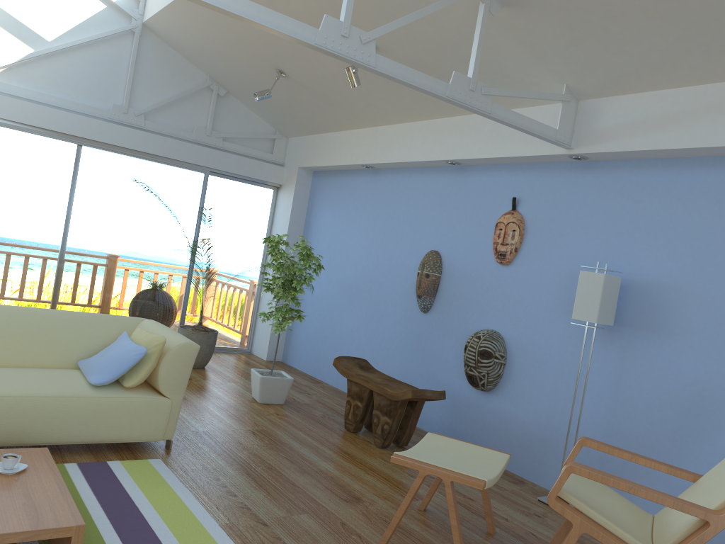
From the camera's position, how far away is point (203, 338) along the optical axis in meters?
5.96

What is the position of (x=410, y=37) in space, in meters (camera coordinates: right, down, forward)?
(0.33, -1.62, 4.33)

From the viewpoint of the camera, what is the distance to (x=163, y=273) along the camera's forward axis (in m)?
6.65

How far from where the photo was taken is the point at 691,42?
3218mm

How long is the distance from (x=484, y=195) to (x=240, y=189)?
3.20 m

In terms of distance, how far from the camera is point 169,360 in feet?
11.8

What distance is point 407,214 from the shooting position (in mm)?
5685

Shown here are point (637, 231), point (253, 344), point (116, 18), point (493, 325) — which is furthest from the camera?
point (253, 344)

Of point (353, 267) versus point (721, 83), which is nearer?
point (721, 83)

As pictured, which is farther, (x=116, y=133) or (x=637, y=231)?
(x=116, y=133)

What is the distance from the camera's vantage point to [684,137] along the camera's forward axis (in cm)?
349

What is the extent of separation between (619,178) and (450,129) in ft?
4.94

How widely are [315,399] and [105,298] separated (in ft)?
8.07

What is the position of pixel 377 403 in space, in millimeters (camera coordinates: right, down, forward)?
(105, 947, 4526)

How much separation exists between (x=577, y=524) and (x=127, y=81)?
5.69 metres

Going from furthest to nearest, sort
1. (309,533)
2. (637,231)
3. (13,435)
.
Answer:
(637,231)
(13,435)
(309,533)

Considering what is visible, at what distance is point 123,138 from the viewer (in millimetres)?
6206

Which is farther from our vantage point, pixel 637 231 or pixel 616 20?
pixel 637 231

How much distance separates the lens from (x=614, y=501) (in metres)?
2.91

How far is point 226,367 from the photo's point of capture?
6334 millimetres

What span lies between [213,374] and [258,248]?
1883 mm

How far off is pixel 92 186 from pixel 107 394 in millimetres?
3375

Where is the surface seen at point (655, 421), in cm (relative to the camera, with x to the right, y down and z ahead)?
(169, 86, 363)
